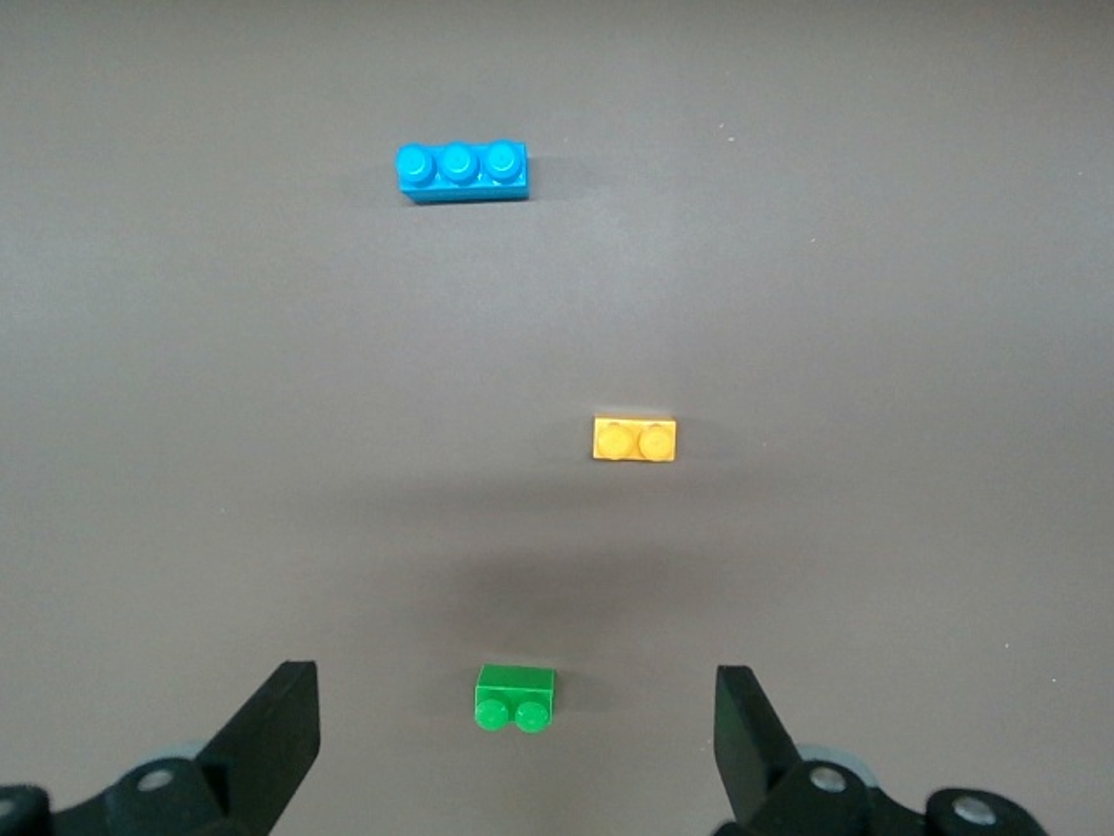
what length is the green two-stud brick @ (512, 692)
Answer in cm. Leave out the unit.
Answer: 6.2
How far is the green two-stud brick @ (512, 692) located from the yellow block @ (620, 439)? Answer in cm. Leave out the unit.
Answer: 22.6
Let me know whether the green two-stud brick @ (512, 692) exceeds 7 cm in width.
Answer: No
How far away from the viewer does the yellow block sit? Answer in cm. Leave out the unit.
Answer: 51.3
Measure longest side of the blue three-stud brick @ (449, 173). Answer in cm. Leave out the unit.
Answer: 9.3
